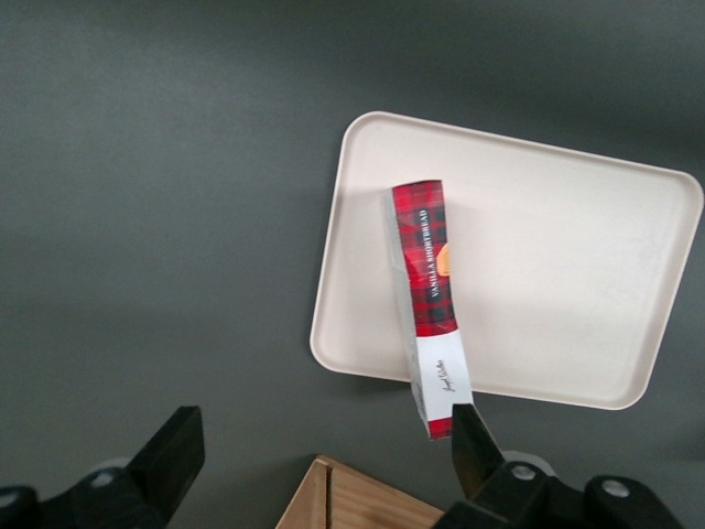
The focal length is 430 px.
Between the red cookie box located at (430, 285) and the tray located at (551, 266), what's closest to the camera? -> The nearer one is the red cookie box.
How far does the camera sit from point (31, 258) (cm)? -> Maybe 42.0 centimetres.
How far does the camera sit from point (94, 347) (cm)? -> It's about 43.8 centimetres away.
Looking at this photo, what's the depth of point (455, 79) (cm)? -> Its depth is about 41.0 centimetres.
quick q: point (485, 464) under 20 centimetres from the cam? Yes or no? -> Yes
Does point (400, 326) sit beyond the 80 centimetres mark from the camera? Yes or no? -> No
